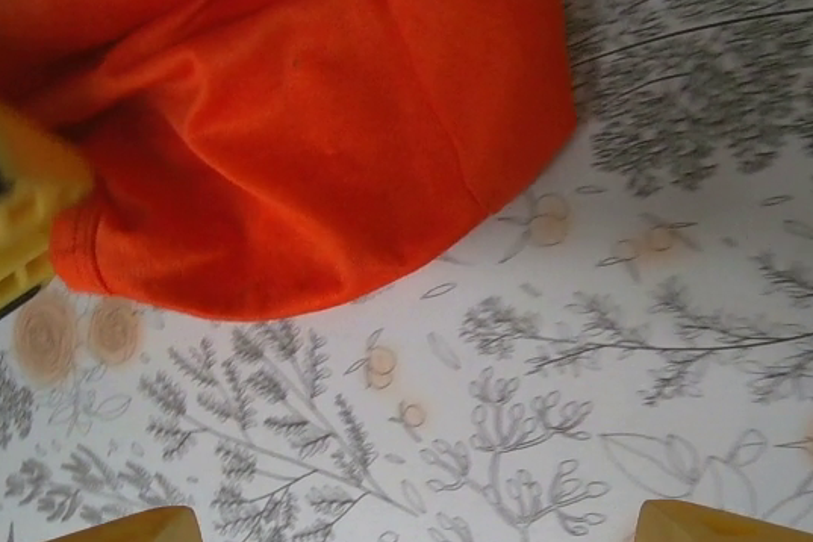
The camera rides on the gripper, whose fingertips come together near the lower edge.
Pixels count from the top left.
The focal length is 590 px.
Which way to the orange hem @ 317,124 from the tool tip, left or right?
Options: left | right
left
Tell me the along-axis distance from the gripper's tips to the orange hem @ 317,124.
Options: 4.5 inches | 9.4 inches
4.5 inches
